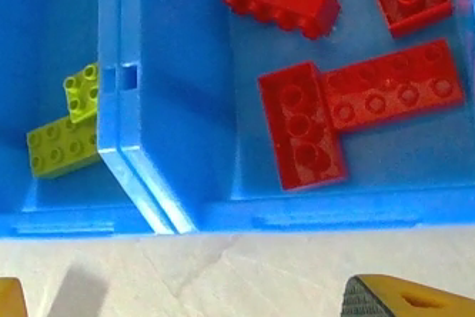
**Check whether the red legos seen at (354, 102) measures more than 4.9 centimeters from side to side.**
no

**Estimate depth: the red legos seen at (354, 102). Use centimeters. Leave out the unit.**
29.0

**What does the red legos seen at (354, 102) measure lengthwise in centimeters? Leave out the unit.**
6.4

